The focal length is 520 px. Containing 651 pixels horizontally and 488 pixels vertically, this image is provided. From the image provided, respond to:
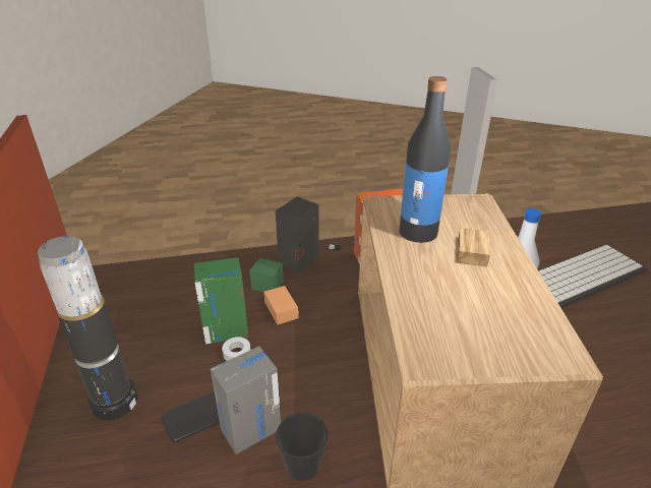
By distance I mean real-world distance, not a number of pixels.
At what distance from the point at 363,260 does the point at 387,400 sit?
33.9cm

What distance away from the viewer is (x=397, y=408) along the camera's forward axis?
1009mm

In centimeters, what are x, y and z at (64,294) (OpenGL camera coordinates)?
(-40.9, -7.9, -82.6)

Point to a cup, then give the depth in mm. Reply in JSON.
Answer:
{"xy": [302, 442], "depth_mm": 936}

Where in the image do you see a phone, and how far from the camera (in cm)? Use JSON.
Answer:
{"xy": [191, 418], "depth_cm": 99.2}

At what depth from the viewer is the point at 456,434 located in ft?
2.562

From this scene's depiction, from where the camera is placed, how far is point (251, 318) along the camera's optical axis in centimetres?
122.9

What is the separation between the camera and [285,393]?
105.0 centimetres

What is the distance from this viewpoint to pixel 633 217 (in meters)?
1.609

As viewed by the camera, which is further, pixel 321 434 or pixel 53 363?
pixel 53 363

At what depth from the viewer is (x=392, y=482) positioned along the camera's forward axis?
33.32 inches

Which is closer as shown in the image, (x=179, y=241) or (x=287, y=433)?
(x=287, y=433)

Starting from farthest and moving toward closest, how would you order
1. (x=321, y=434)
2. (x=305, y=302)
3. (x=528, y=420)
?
(x=305, y=302) > (x=321, y=434) > (x=528, y=420)

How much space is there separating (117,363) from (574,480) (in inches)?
32.71

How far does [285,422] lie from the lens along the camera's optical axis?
898 millimetres

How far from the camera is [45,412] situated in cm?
101.3

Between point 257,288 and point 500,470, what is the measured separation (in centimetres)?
69.7

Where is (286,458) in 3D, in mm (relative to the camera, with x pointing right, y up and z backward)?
(-64, -350, -856)

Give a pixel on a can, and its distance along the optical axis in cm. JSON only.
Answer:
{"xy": [91, 334], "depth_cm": 88.6}

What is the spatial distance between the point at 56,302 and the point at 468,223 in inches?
30.00
